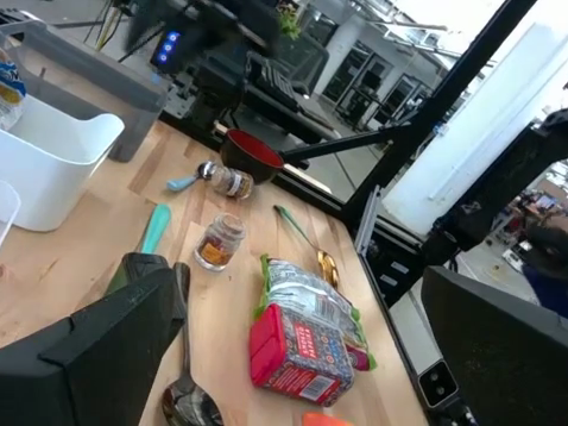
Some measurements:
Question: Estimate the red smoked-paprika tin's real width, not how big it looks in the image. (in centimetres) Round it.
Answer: 10 centimetres

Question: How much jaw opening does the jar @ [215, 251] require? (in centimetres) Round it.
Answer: 4 centimetres

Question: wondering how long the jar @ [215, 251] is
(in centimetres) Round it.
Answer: 6 centimetres

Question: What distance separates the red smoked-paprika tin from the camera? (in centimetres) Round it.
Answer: 32 centimetres

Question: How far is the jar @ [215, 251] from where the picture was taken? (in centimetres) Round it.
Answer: 42 centimetres

